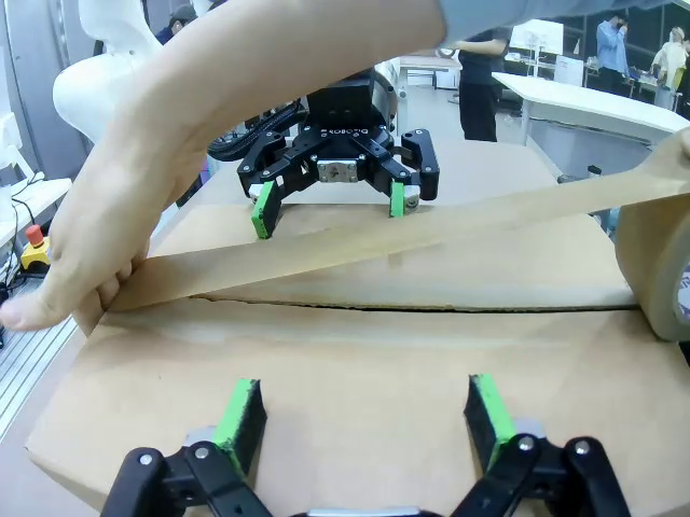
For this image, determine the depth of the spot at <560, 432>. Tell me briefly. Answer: From the lens, the spot at <560, 432> is about 0.123 m away.
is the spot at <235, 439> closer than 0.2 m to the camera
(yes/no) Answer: Yes
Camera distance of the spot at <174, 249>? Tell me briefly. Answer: The spot at <174, 249> has a depth from the camera of 0.269 m.
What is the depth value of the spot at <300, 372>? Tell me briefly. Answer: In this image, the depth of the spot at <300, 372> is roughly 0.162 m.
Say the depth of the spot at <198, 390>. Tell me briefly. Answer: The camera is separated from the spot at <198, 390> by 0.165 m.
